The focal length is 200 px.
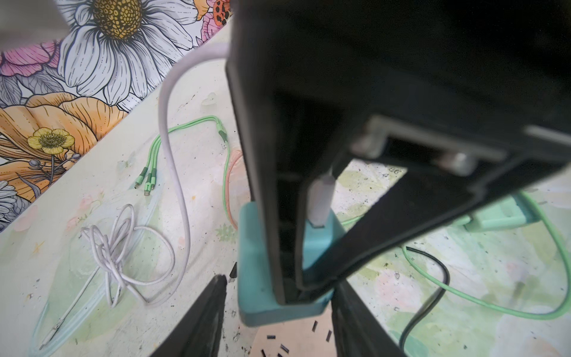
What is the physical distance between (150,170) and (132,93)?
0.255m

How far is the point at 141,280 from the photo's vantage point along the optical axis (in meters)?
0.269

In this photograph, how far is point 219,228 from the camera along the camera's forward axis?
271 mm

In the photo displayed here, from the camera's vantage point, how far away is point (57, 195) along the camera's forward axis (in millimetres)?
402

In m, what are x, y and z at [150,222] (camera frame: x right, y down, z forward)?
(-0.195, 0.073, 0.306)

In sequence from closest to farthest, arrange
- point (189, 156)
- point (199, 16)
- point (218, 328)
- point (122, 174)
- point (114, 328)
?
point (218, 328) < point (114, 328) < point (189, 156) < point (122, 174) < point (199, 16)

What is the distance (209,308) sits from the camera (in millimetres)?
74

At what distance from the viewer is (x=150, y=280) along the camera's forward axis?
265mm

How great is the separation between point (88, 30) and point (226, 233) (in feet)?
1.518

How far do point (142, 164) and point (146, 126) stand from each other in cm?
9.4

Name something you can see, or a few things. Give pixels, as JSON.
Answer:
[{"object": "pale connector", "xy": [320, 201]}]

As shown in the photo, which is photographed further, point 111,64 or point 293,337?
point 111,64

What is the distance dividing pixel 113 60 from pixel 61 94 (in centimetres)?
11.7

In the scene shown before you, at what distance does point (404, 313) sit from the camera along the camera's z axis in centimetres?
18.3

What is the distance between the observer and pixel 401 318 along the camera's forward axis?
18.2 cm

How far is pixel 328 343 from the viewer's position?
6.50 inches

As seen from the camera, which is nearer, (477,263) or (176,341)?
(176,341)

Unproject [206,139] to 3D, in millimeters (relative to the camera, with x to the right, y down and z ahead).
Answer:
(-126, -53, 353)
